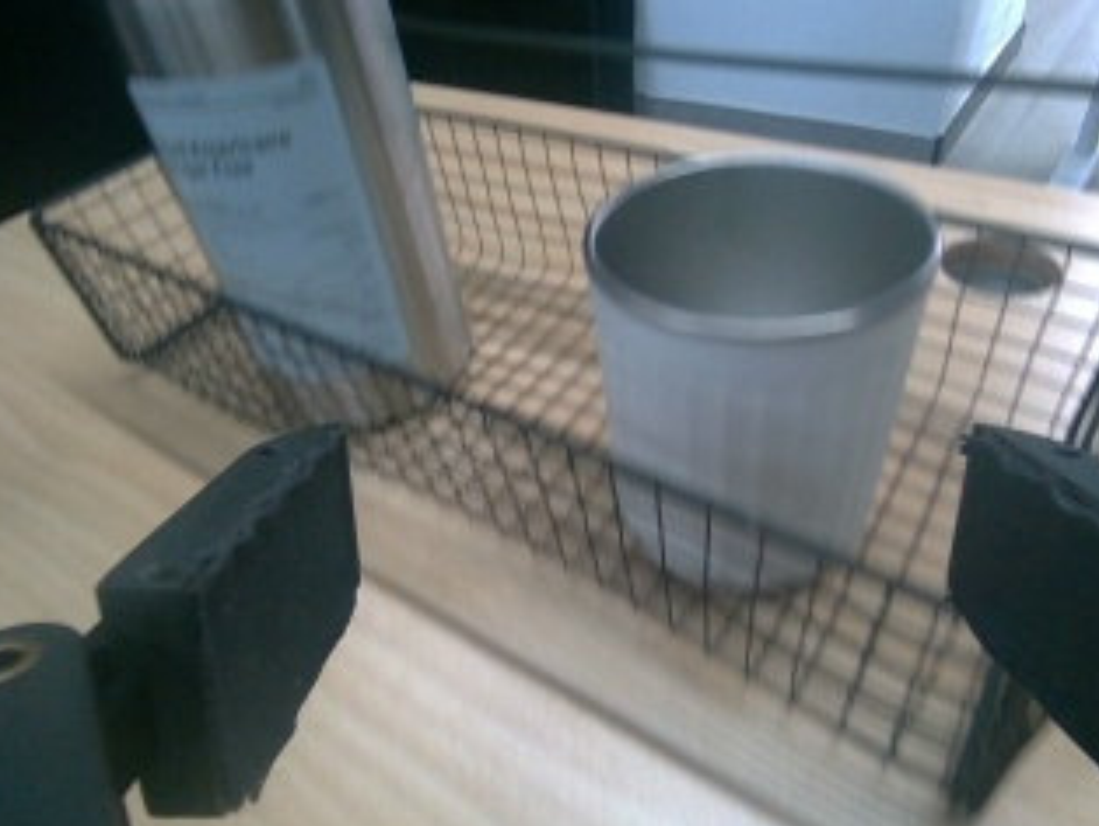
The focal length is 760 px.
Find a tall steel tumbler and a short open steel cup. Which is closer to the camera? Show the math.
Tall steel tumbler: at (292, 173), depth ≈ 23.2 cm
Short open steel cup: at (757, 344), depth ≈ 16.8 cm
Compare the depths: 16.8 < 23.2
Closer to the camera: short open steel cup
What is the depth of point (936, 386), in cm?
28.9
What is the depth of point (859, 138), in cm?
175.9
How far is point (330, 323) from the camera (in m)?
0.267
